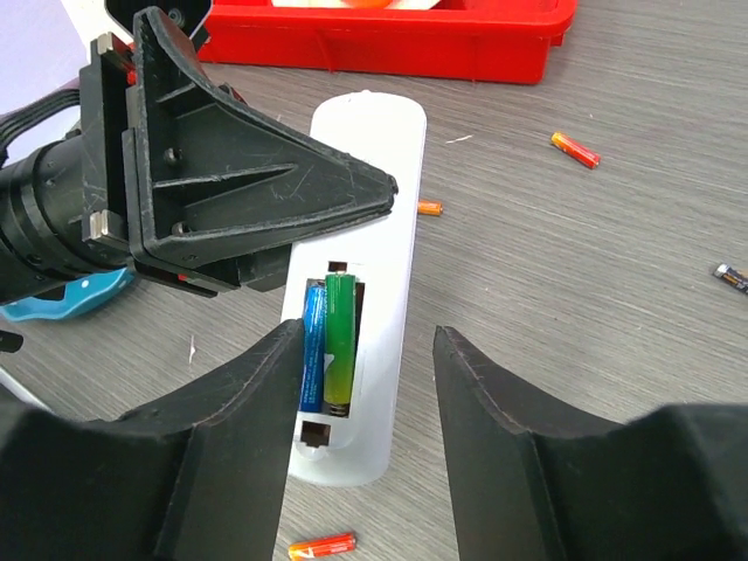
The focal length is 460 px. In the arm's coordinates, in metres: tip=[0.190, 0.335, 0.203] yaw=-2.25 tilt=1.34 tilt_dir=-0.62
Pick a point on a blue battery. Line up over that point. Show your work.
Blue battery: at (316, 310)
Where the gripper would land: (369, 338)
Offset right in the image ≈ -0.018 m
Offset up in the image ≈ 0.009 m
Image right, in the arm's axes = (cos(yaw), sin(yaw)) = (cos(-2.25), sin(-2.25)) = (-0.628, -0.778)
Image up, in the arm's axes = (-sin(yaw), cos(yaw)) = (0.778, -0.628)
Move = offset right · image right + offset up · image up = -0.018 · (-0.628, -0.778) + 0.009 · (0.778, -0.628) = (0.018, 0.008) m
New position = tip + move = (0.190, 0.335) + (0.018, 0.008) = (0.208, 0.343) m
Distance to move = √(0.018² + 0.008²) = 0.01970 m
Lined up before moving (within 0.02 m)? 0.01970 < 0.02, so yes
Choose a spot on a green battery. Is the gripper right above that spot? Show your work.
Green battery: at (339, 283)
Where the gripper would land: (369, 338)
Offset right in the image ≈ -0.008 m
Offset up in the image ≈ 0.016 m
Image right, in the arm's axes = (cos(yaw), sin(yaw)) = (cos(-2.25), sin(-2.25)) = (-0.628, -0.778)
Image up, in the arm's axes = (-sin(yaw), cos(yaw)) = (0.778, -0.628)
Move = offset right · image right + offset up · image up = -0.008 · (-0.628, -0.778) + 0.016 · (0.778, -0.628) = (0.017, -0.004) m
New position = tip + move = (0.190, 0.335) + (0.017, -0.004) = (0.207, 0.331) m
Distance to move = √(0.017² + (-0.004)²) = 0.017 m
Lined up (within 0.02 m)? 0.017 < 0.02, so yes
